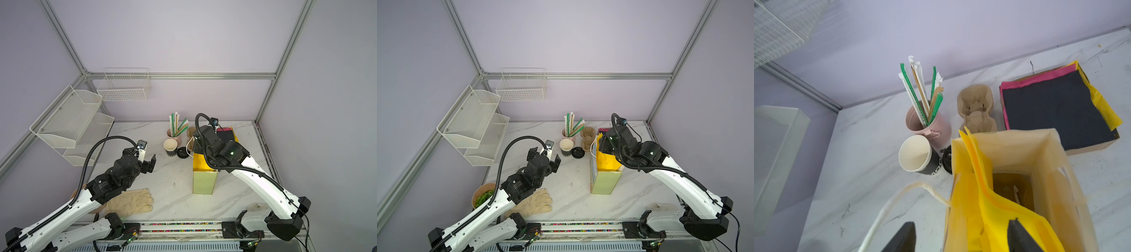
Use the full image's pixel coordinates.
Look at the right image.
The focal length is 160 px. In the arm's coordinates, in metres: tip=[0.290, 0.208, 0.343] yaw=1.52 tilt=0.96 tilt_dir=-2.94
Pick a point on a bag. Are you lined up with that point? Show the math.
Bag: at (1043, 153)
Spot straight below the gripper: (1004, 221)
Error right in the picture ≈ 0.074 m
Error up in the picture ≈ 0.076 m
Picture right, in the arm's axes = (cos(yaw), sin(yaw)) = (cos(1.52), sin(1.52)) = (0.051, 0.999)
Picture up, in the arm's axes = (-sin(yaw), cos(yaw)) = (-0.999, 0.051)
Move = error right × picture right + error up × picture up = 0.074 × (0.051, 0.999) + 0.076 × (-0.999, 0.051) = (-0.072, 0.078) m
New position = tip + move = (0.290, 0.208) + (-0.072, 0.078) = (0.218, 0.286) m
Distance to move = √((-0.072)² + 0.078²) = 0.106 m
Lined up (within 0.02 m)? 0.106 ≥ 0.02, so no
